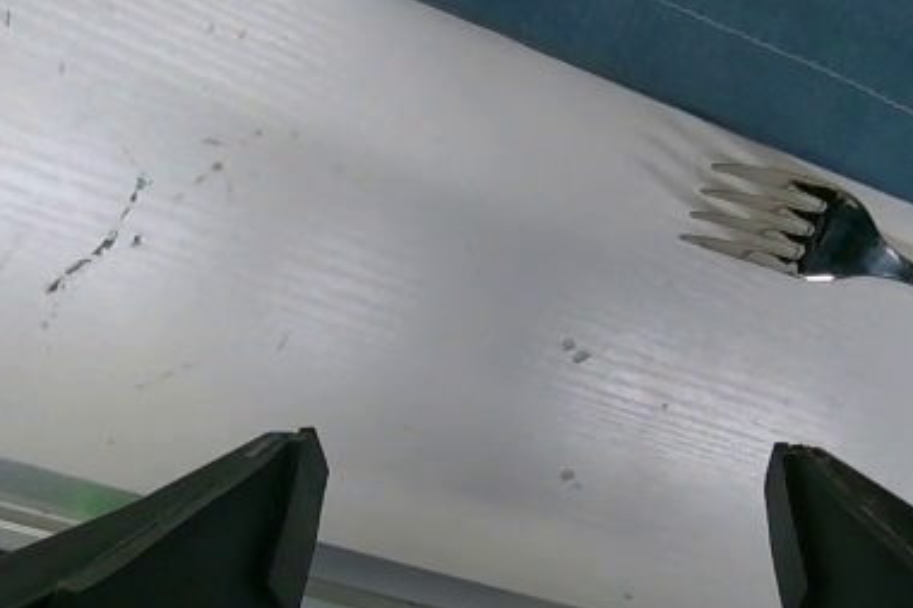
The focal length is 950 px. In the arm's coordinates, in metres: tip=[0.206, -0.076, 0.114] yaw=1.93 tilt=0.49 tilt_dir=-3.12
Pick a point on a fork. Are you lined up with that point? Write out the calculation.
Fork: pixel (803, 227)
Going straight down, the gripper lands at: (485, 251)
Error right in the picture ≈ 0.086 m
Error up in the picture ≈ 0.004 m
Picture right, in the arm's axes = (cos(yaw), sin(yaw)) = (cos(1.93), sin(1.93)) = (-0.352, 0.936)
Picture up, in the arm's axes = (-sin(yaw), cos(yaw)) = (-0.936, -0.352)
Move = error right · picture right + error up · picture up = 0.086 · (-0.352, 0.936) + 0.004 · (-0.936, -0.352) = (-0.034, 0.079) m
New position = tip + move = (0.206, -0.076) + (-0.034, 0.079) = (0.172, 0.003) m
Distance to move = √((-0.034)² + 0.079²) = 0.086 m
Lined up (within 0.02 m)? 0.086 ≥ 0.02, so no
